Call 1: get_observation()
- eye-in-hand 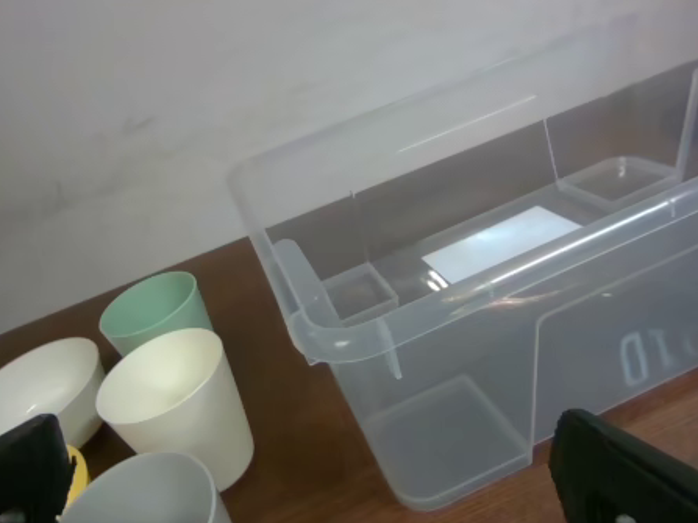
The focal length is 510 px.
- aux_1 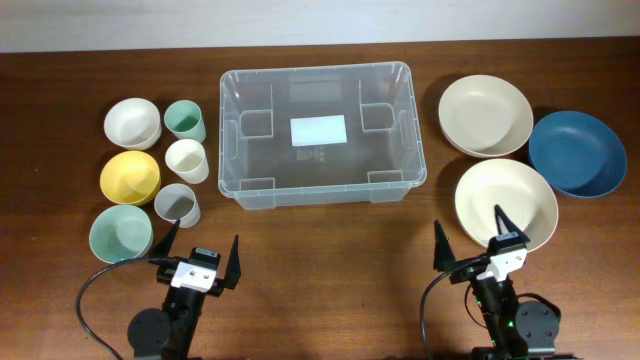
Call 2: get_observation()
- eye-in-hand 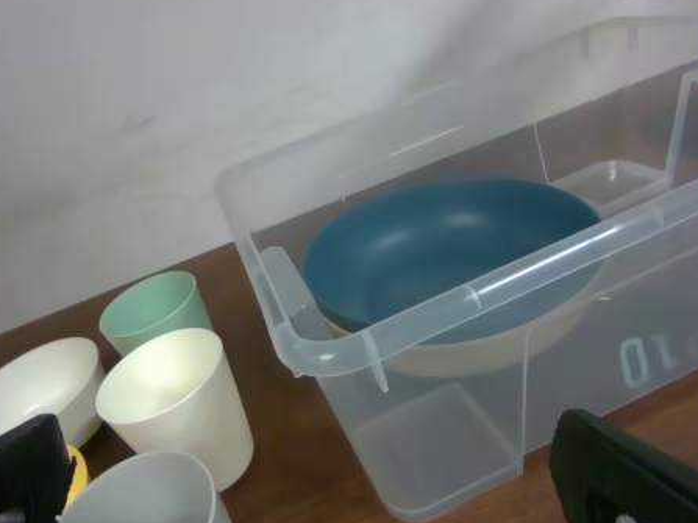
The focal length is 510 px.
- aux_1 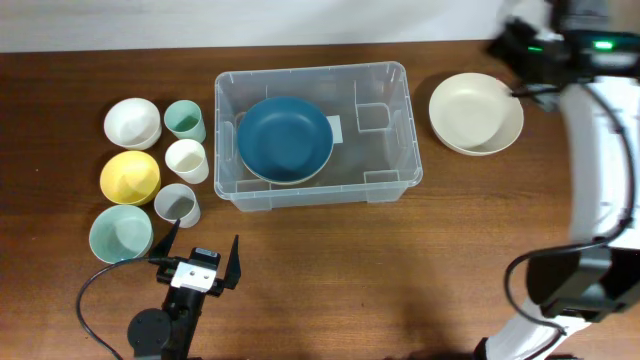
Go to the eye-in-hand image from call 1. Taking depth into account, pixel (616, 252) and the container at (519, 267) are 5.7 centimetres apart.
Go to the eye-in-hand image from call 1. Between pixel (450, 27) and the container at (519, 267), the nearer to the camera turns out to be the container at (519, 267).
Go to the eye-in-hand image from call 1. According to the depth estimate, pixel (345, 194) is 42.9 centimetres from the camera.
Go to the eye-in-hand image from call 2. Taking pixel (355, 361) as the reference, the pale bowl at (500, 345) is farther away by 3.3 centimetres.
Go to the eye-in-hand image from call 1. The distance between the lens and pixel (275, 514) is 28.6 centimetres.
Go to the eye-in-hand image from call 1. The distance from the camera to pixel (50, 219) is 55.0 centimetres.
